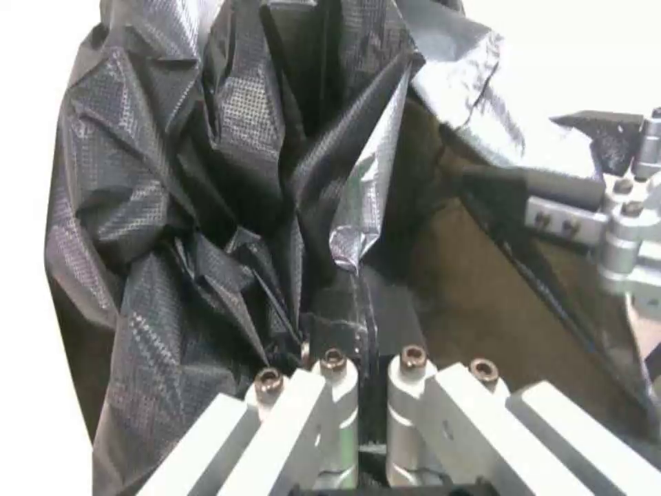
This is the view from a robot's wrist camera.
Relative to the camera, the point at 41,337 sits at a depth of 24 centimetres.
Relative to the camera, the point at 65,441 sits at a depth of 26 centimetres.
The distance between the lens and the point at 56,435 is 26 centimetres.
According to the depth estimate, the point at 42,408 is 25 centimetres from the camera.
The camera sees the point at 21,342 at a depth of 23 centimetres.
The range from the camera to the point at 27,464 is 26 centimetres.
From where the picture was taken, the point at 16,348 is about 23 centimetres away.
